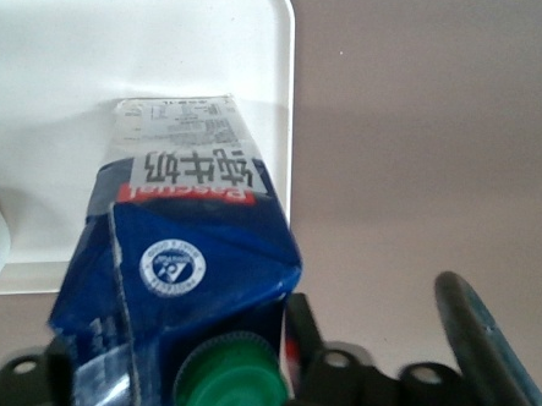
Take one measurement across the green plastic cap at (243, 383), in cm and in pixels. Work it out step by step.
Physical span ≈ 2.9 cm
Endpoints: (175, 383), (284, 383)
Span in pixels = 284 − 175 = 109 px
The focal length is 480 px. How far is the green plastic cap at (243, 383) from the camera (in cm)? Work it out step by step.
Distance from the camera = focal length × physical span / span in pixels = 480 × 2.9 / 109 = 12.8 cm
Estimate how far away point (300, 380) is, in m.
0.120
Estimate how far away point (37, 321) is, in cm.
37.1
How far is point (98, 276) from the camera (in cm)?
13.1
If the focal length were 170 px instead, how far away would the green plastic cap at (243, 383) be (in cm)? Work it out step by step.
Distance from the camera = focal length × physical span / span in pixels = 170 × 2.9 / 109 = 4.5 cm
